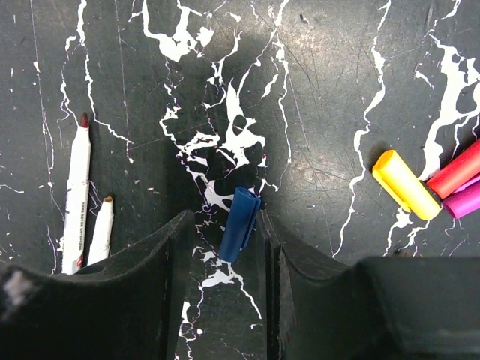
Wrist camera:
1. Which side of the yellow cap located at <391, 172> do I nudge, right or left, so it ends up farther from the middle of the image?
Left
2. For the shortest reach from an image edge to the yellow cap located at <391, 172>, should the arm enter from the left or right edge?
Right
